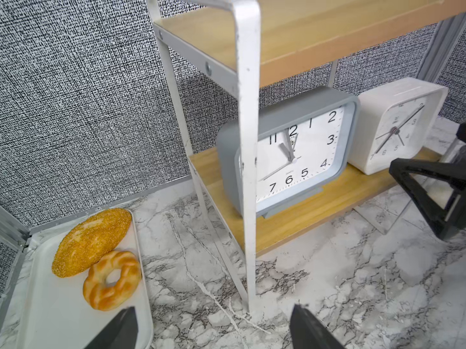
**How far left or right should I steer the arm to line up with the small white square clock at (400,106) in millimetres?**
198 right

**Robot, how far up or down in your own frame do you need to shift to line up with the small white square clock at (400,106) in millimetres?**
65 up

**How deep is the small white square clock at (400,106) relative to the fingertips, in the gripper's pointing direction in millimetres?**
176

